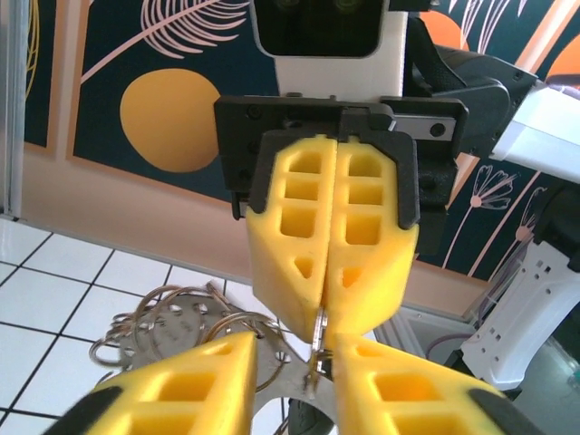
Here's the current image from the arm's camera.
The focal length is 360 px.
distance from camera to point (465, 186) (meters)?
0.703 meters
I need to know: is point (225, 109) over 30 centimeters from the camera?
nope
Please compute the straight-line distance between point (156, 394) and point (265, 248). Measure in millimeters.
46 millimeters
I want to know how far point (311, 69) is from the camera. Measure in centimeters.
14.3 centimeters
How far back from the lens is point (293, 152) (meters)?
0.121 meters
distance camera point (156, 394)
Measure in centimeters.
6.8 centimeters
